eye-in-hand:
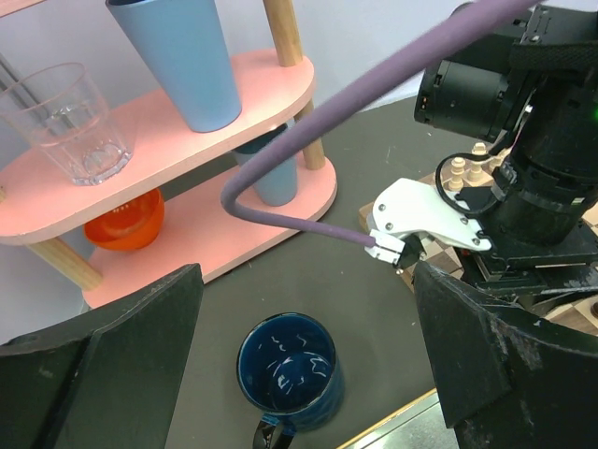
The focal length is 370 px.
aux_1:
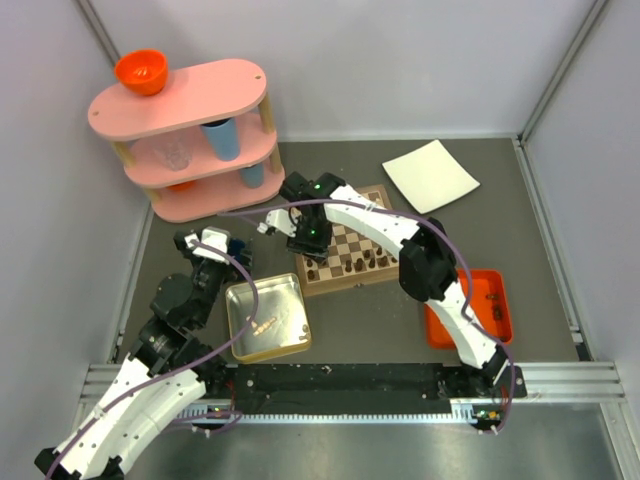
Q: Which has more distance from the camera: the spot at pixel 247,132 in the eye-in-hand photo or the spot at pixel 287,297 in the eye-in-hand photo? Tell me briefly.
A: Probably the spot at pixel 287,297 in the eye-in-hand photo.
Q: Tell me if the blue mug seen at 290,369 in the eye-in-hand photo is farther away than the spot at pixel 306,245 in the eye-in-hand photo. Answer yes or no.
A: No.
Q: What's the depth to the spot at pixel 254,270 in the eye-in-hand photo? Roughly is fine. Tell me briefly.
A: Looks like 49 cm.
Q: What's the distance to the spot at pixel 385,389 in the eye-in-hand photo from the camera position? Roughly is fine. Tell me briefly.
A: 36 cm from the camera.
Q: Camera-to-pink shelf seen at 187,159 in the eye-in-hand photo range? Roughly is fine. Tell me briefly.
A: Roughly 36 cm from the viewpoint.
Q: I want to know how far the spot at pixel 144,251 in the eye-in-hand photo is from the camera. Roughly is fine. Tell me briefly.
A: Depth: 52 cm.
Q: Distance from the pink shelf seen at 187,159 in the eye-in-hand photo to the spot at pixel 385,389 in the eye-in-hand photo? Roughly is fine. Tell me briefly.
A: Roughly 30 cm.
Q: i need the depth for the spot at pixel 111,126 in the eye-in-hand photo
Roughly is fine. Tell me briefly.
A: About 35 cm from the camera.
